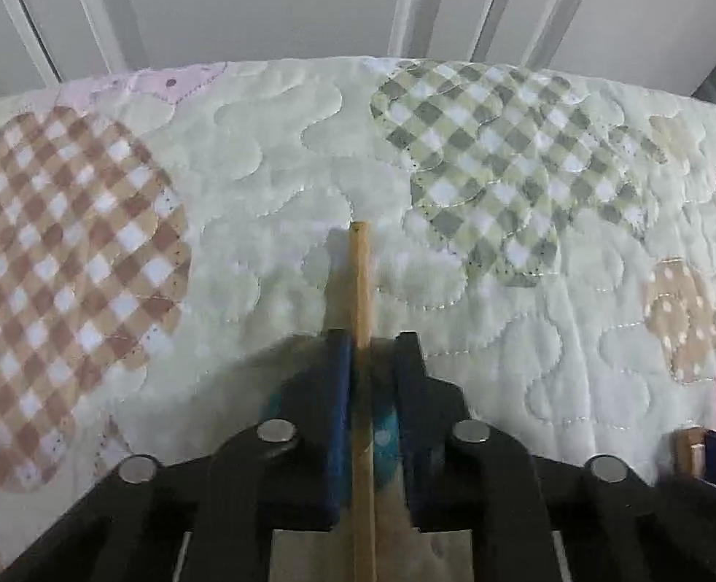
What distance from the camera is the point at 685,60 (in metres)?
0.46

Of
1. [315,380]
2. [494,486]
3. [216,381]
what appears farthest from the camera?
[216,381]

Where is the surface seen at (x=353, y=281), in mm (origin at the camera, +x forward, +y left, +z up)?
(133, 1, 3)

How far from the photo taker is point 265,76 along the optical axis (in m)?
0.16

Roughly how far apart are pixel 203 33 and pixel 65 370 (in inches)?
13.55

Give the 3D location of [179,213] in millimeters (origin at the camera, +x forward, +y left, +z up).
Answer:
(137, 58, 24)

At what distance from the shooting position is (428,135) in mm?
155

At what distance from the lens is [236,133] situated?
0.488 ft

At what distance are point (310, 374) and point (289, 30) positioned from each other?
14.65 inches

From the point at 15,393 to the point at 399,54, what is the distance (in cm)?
44.1

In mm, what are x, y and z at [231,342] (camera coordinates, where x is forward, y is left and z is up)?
(126, 36, -15)

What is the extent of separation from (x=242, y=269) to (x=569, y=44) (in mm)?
494

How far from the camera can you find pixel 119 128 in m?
0.14

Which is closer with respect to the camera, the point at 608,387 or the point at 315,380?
the point at 315,380

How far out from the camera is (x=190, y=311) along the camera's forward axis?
128 mm

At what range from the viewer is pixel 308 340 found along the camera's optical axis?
0.13 metres

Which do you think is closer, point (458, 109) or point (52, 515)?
point (52, 515)

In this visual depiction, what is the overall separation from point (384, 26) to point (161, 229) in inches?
13.69

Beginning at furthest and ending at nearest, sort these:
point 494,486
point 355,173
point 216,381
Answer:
1. point 355,173
2. point 216,381
3. point 494,486

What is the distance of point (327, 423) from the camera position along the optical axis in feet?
0.28

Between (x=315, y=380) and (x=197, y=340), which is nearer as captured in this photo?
(x=315, y=380)

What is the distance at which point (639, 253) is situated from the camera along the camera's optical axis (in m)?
0.15

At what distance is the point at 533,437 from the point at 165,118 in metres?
0.17
